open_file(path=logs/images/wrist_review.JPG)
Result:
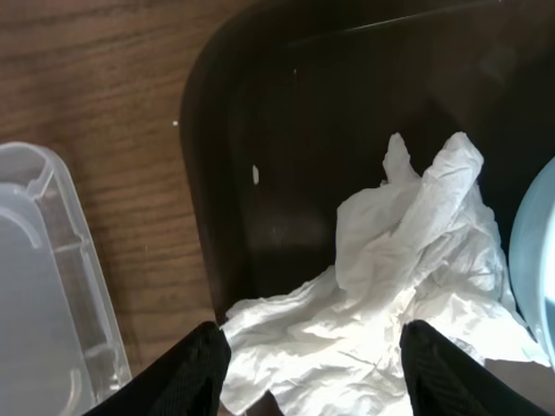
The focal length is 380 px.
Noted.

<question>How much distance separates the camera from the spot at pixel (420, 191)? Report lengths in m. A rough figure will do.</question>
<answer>Its depth is about 0.12 m.</answer>
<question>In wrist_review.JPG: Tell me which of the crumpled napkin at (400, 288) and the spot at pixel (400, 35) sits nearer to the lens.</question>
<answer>The crumpled napkin at (400, 288) is closest.</answer>
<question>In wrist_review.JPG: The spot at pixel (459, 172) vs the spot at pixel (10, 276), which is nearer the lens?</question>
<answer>Going with the spot at pixel (459, 172).</answer>
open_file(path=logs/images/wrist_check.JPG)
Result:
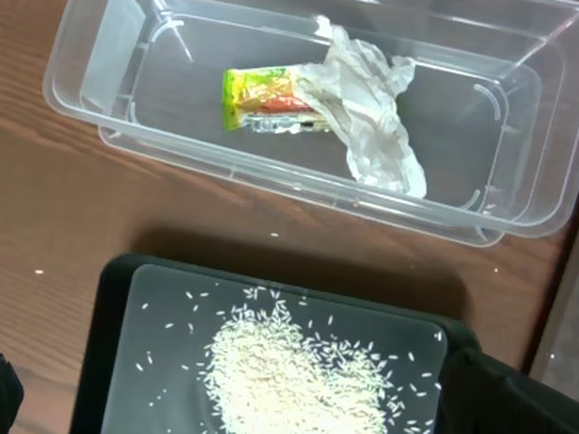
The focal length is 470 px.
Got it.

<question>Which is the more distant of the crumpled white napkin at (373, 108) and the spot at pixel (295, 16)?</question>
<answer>Farther: the spot at pixel (295, 16)</answer>
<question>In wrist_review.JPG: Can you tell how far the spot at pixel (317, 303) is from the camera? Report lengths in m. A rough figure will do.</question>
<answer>Approximately 0.13 m.</answer>
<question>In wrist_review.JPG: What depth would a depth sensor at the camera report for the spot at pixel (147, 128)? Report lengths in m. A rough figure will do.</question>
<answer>I'd estimate 0.16 m.</answer>
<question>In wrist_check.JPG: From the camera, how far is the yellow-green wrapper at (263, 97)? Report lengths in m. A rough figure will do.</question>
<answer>Approximately 0.35 m.</answer>
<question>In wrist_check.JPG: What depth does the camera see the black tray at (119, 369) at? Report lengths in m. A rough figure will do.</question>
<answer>The black tray at (119, 369) sits about 0.37 m away.</answer>
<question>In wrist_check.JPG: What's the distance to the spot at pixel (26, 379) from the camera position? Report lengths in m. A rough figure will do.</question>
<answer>The camera is 0.38 m from the spot at pixel (26, 379).</answer>
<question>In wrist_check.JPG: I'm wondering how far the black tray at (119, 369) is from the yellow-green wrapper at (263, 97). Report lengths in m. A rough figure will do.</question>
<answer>About 0.25 m, straight-line.</answer>
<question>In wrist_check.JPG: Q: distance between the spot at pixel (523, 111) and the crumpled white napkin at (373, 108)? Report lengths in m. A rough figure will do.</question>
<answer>That's roughly 0.12 m.</answer>
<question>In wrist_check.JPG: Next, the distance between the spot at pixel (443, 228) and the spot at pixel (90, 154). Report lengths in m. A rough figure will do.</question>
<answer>It comes to 0.29 m.</answer>
